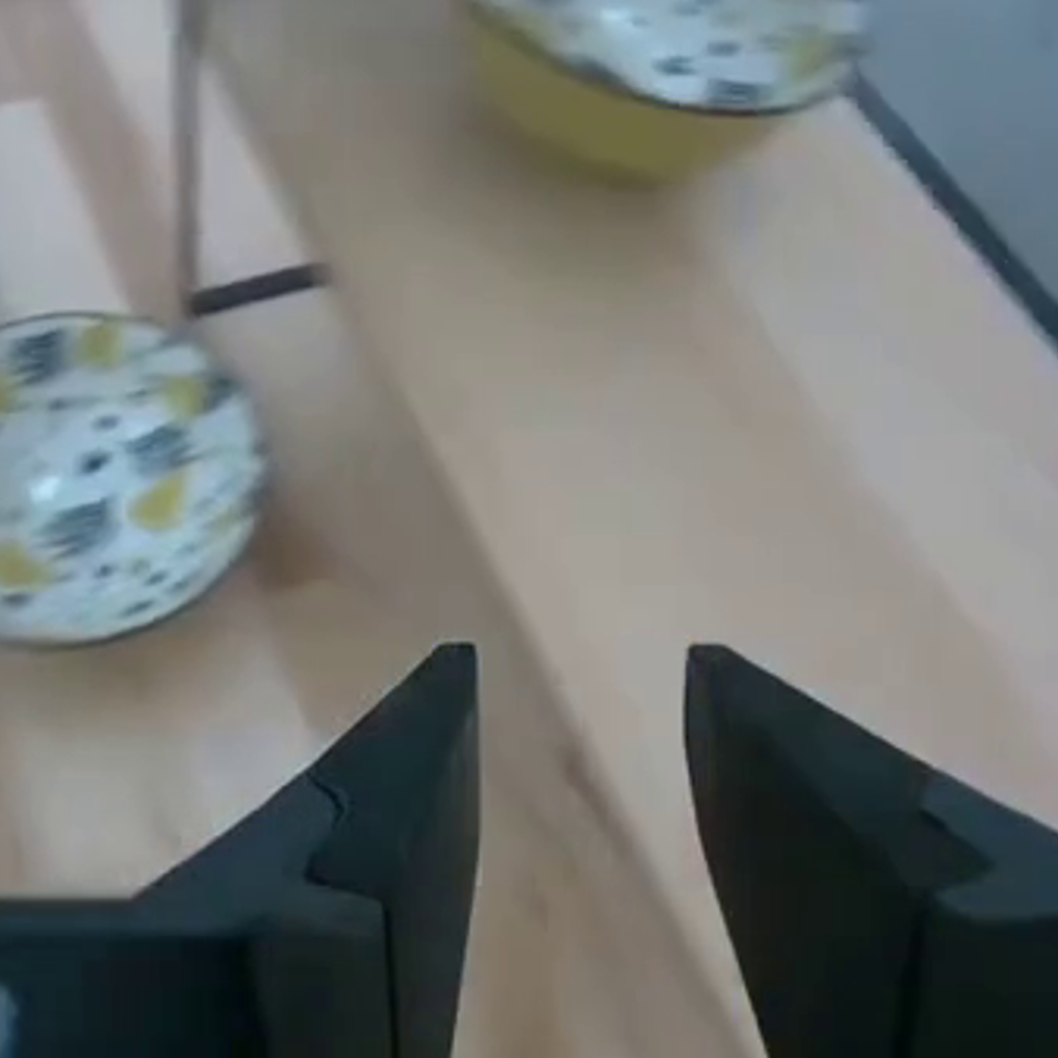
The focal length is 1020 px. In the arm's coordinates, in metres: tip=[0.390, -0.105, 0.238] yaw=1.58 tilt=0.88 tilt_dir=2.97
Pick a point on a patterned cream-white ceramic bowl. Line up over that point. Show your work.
Patterned cream-white ceramic bowl: at (67, 477)
Going straight down, the gripper lands at: (348, 932)
Error right in the image ≈ -0.113 m
Error up in the image ≈ 0.148 m
Image right, in the arm's axes = (cos(yaw), sin(yaw)) = (cos(1.58), sin(1.58)) = (-0.009, 1.000)
Image up, in the arm's axes = (-sin(yaw), cos(yaw)) = (-1.000, -0.009)
Move = error right · image right + error up · image up = -0.113 · (-0.009, 1.000) + 0.148 · (-1.000, -0.009) = (-0.147, -0.114) m
New position = tip + move = (0.390, -0.105) + (-0.147, -0.114) = (0.243, -0.219) m
Distance to move = √((-0.147)² + (-0.114)²) = 0.186 m
Already lined up (within 0.02 m)? 0.186 ≥ 0.02, so no
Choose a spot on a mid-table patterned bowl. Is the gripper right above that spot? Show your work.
Mid-table patterned bowl: at (658, 42)
Going straight down, the gripper lands at: (348, 932)
Error right in the image ≈ 0.054 m
Error up in the image ≈ 0.218 m
Image right, in the arm's axes = (cos(yaw), sin(yaw)) = (cos(1.58), sin(1.58)) = (-0.009, 1.000)
Image up, in the arm's axes = (-sin(yaw), cos(yaw)) = (-1.000, -0.009)
Move = error right · image right + error up · image up = 0.054 · (-0.009, 1.000) + 0.218 · (-1.000, -0.009) = (-0.218, 0.052) m
New position = tip + move = (0.390, -0.105) + (-0.218, 0.052) = (0.172, -0.053) m
Distance to move = √((-0.218)² + 0.052²) = 0.224 m
Lined up (within 0.02 m)? 0.224 ≥ 0.02, so no
